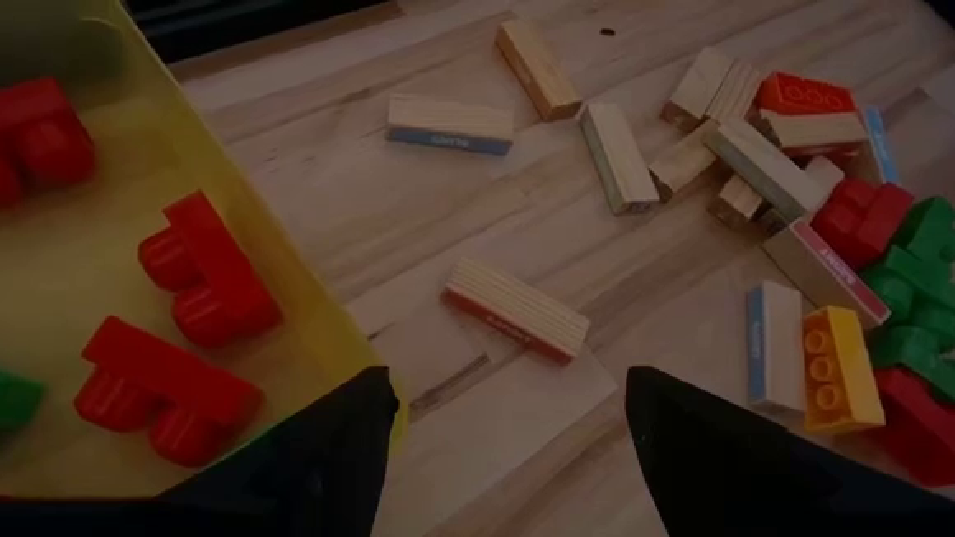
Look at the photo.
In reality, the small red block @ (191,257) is 5.9 centimetres wide.
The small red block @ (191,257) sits 23.3 centimetres from the camera.
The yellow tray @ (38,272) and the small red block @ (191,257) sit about 7.7 centimetres from each other.
